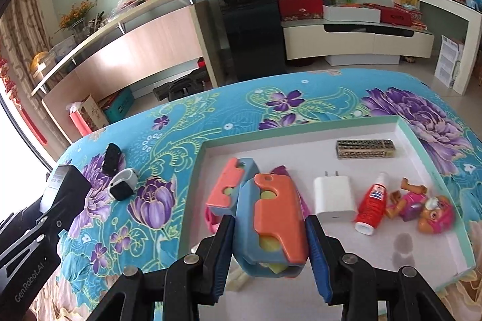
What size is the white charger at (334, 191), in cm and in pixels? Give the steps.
Physical span ≈ 4.7 cm
Opposite edges: (334, 175), (336, 221)
Span in the image = sqrt((336 - 334)^2 + (221 - 175)^2) = 46 px
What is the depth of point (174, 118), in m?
0.37
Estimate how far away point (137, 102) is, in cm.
146.8
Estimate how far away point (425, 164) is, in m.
0.20
